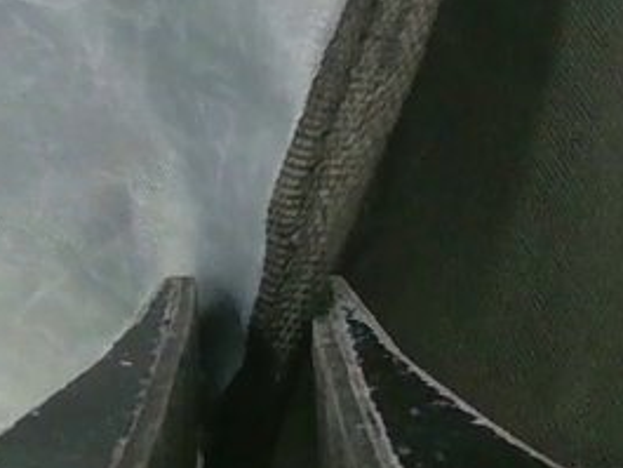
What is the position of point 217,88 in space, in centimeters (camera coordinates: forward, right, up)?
(14.3, -1.3, 2.1)

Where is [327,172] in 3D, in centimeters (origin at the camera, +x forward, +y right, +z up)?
(12.6, 0.2, 0.8)

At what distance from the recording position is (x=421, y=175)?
0.212 metres

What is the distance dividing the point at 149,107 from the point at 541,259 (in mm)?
89

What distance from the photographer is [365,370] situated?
0.347ft

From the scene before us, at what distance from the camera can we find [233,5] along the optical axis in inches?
5.55

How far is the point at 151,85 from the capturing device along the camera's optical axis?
0.497ft

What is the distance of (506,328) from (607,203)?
0.031 metres

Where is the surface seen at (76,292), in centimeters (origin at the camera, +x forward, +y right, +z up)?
(15.4, -3.6, -0.9)

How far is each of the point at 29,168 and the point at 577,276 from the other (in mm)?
106

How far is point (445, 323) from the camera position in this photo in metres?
0.205

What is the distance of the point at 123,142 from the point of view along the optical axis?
154mm

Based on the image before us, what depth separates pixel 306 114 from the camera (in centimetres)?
12.7

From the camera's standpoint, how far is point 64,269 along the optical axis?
0.507ft

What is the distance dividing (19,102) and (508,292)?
3.97 inches

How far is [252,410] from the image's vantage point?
0.428 ft
